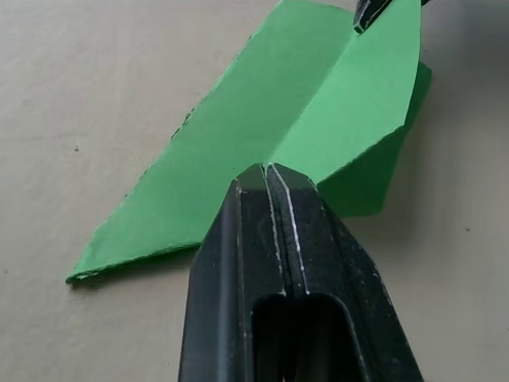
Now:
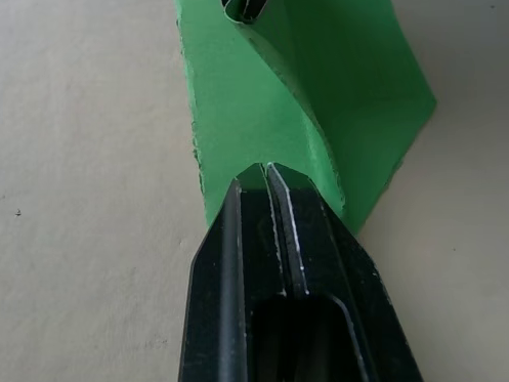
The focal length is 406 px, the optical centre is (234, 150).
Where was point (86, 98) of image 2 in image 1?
[144, 75]
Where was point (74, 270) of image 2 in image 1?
[116, 202]
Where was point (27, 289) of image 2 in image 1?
[76, 207]
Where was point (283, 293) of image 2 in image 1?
on the gripper
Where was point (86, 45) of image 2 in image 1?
[149, 34]
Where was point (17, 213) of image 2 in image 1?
[76, 149]
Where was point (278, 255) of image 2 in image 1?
on the gripper
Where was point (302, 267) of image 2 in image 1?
on the gripper
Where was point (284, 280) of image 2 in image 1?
on the gripper
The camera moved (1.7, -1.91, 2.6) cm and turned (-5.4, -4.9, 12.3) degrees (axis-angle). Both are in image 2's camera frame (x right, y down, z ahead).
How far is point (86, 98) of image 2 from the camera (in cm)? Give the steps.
Match in image 1: (144, 75)
Lens distortion: small
With the camera's turn undone = (144, 75) rotated by (5.4, 4.9, -12.3) degrees = (160, 54)
Disparity in x = 160 - 86 = 74 px
Pixels from centre = 160 - 234 = -74 px
Depth = (focal length * move right - pixels from centre * move ahead) / disparity = (406 * 1.7 - (-74) * 2.6) / 74 = (690.2 - (-192.4)) / 74 = 882.6 / 74 = 11.9 cm
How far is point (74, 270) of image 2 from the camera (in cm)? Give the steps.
Match in image 1: (116, 202)
Lens distortion: small
With the camera's turn undone = (116, 202) rotated by (5.4, 4.9, -12.3) degrees = (163, 183)
Disparity in x = 163 - 74 = 89 px
Pixels from centre = 163 - 234 = -71 px
Depth = (focal length * move right - pixels from centre * move ahead) / disparity = (406 * 1.7 - (-71) * 2.6) / 89 = (690.2 - (-184.6)) / 89 = 874.8 / 89 = 9.8 cm
